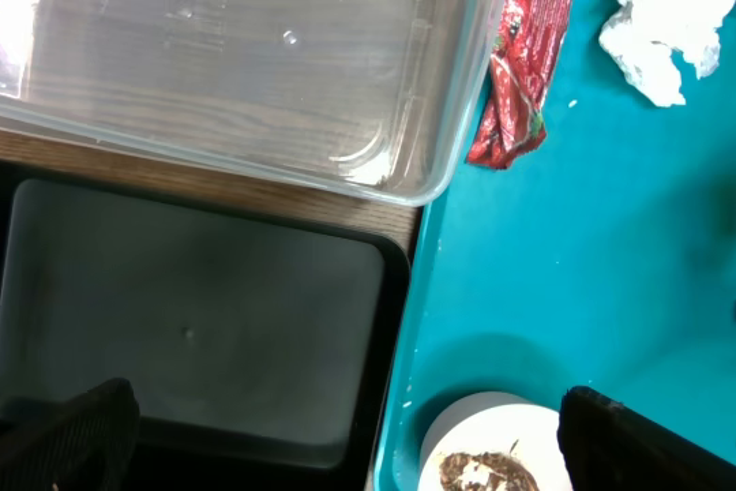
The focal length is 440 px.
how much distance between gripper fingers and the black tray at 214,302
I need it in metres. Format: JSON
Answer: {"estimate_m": 0.229}
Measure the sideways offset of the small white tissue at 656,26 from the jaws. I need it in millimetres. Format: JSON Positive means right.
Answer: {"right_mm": 189}
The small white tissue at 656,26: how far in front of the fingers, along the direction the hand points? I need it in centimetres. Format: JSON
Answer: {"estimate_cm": 23.2}
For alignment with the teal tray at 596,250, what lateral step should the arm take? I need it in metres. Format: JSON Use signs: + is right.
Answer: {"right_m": 0.175}
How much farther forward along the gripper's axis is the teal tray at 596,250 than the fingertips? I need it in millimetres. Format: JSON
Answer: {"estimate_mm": 209}
